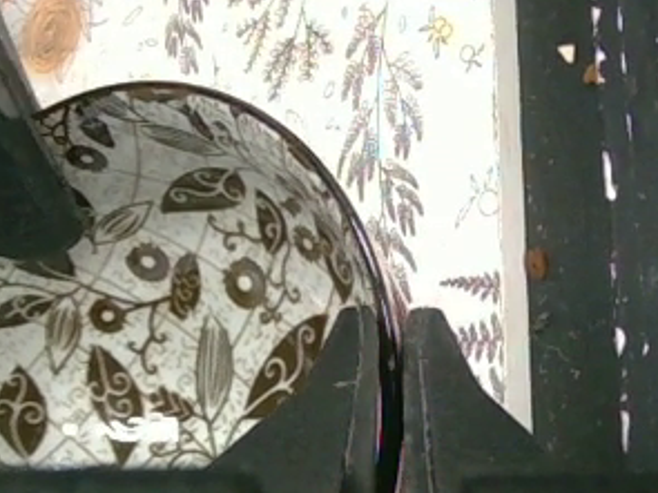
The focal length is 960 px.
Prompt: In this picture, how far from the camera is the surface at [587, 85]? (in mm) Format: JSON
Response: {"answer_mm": 288}

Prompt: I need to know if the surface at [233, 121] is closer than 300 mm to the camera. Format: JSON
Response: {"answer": true}

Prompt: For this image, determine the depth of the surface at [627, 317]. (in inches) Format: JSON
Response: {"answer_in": 10.6}

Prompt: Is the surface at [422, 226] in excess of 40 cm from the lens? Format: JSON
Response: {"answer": false}

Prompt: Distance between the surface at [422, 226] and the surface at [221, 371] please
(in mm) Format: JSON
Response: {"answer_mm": 125}

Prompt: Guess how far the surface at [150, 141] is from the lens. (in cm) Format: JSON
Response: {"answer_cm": 18.5}

